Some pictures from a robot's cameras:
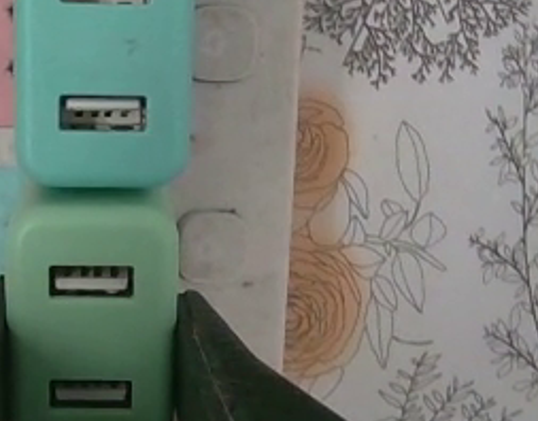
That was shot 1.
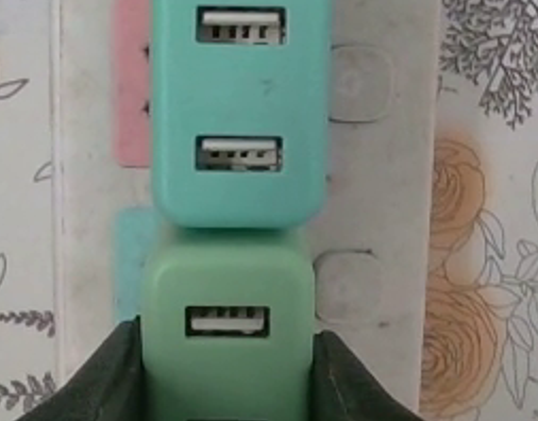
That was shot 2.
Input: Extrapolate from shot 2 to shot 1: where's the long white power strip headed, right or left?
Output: left
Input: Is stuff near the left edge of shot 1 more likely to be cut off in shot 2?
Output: no
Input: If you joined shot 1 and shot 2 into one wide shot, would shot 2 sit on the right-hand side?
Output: no
